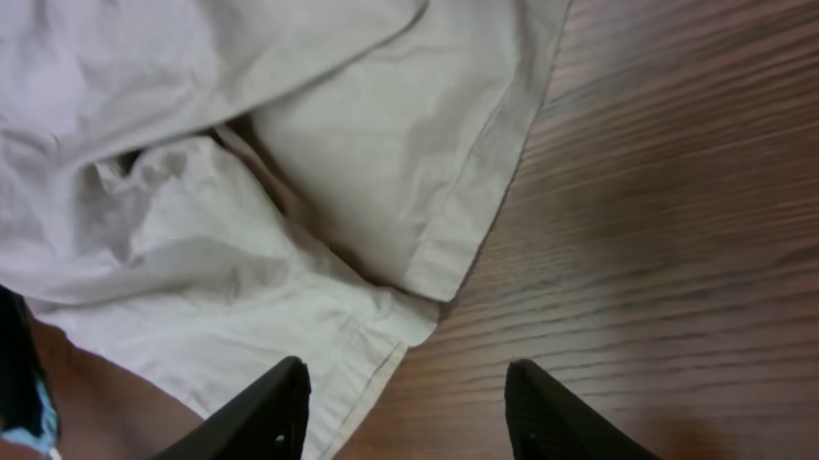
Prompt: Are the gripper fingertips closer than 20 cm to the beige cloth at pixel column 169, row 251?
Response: no

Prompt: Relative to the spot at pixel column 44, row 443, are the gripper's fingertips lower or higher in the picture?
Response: higher

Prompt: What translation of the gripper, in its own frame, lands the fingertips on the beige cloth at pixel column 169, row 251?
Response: 17.7 cm left, 7.1 cm down and 19.8 cm forward

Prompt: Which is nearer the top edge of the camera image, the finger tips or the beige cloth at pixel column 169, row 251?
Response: the beige cloth at pixel column 169, row 251

